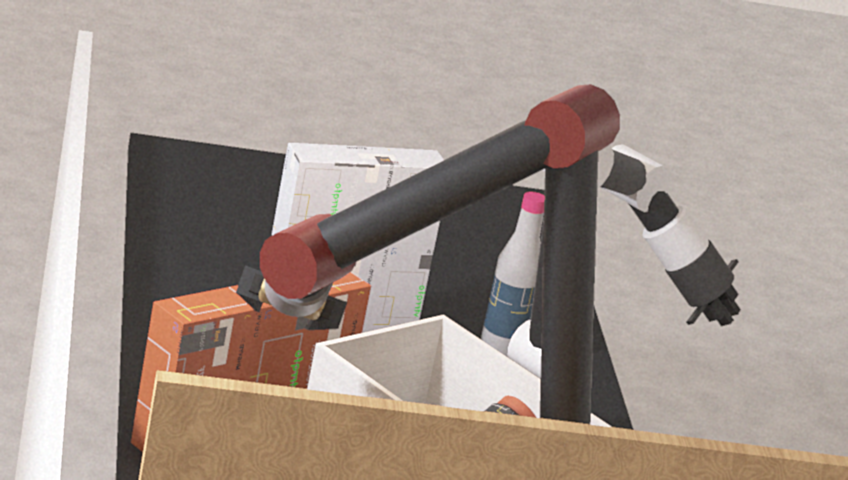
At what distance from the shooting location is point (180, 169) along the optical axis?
12.836 ft

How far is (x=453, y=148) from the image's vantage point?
6427 millimetres

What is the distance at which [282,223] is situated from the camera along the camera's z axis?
3.350m

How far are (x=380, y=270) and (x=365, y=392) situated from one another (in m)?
0.373

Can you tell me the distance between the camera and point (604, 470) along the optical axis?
255.3 cm

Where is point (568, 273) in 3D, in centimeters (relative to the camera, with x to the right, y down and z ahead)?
(14.5, 3.4, 270.7)

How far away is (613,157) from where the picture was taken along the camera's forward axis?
10.312 ft

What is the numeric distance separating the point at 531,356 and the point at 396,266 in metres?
0.244

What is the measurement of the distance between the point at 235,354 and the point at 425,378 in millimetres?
255

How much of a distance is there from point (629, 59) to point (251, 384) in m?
4.829

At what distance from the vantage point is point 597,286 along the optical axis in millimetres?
5858

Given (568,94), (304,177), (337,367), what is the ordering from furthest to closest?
(304,177) → (337,367) → (568,94)

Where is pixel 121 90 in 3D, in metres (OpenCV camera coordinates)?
(-0.715, -0.353, 6.369)

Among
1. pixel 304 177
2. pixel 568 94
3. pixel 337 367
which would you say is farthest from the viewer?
pixel 304 177

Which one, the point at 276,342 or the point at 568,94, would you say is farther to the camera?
the point at 276,342

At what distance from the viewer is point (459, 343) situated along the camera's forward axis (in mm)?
3209

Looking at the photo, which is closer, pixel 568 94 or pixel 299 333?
pixel 568 94

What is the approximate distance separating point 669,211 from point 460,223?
522mm

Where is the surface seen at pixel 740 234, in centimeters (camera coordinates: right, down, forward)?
(73.7, -1.3, 627.5)

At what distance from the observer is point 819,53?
7580mm

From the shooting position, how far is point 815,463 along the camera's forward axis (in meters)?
2.570

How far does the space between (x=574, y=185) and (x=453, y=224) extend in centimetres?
124.2
